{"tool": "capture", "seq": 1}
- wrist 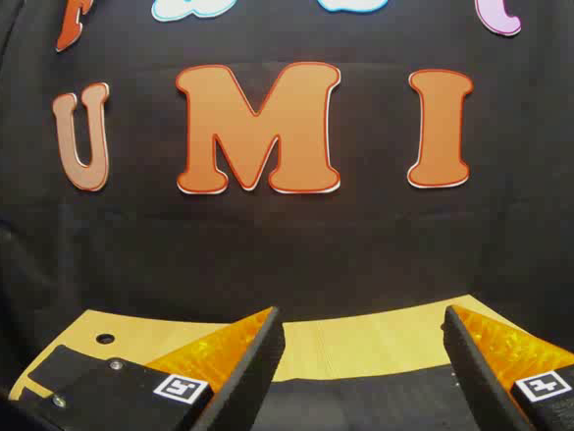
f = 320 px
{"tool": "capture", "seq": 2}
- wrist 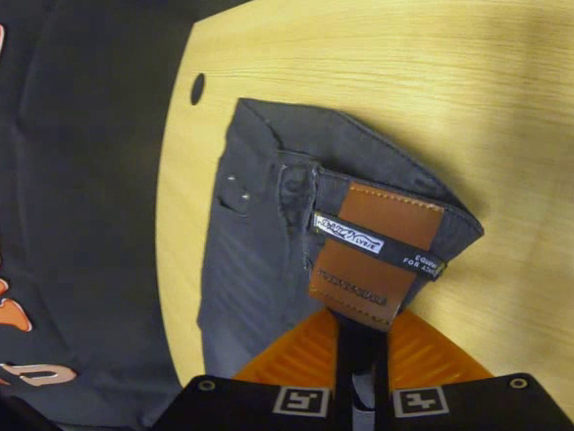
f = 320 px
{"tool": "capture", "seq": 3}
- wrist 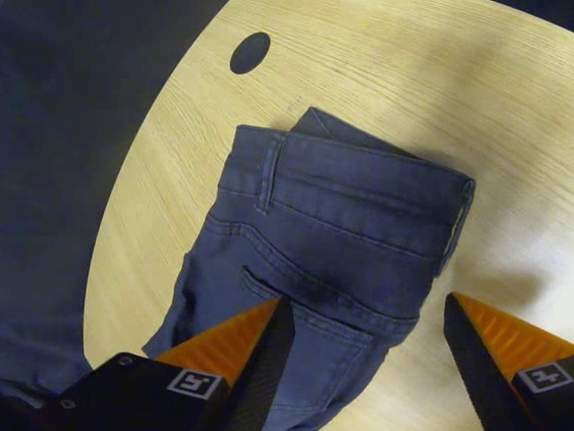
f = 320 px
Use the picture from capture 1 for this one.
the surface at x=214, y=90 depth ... 0.56 m.
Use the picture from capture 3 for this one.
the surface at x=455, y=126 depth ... 0.17 m.
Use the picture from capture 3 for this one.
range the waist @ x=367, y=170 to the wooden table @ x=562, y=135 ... 0.13 m.
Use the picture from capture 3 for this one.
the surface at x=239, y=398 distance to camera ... 0.08 m.
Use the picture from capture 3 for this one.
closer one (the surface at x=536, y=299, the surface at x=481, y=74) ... The surface at x=536, y=299.
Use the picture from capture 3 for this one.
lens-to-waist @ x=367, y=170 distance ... 0.19 m.
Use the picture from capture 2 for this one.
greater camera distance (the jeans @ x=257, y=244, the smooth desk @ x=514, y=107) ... The jeans.
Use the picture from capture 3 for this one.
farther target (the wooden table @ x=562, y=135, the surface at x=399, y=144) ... The surface at x=399, y=144.
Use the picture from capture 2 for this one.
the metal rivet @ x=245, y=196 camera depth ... 0.32 m.
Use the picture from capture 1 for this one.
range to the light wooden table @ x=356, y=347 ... 0.62 m.
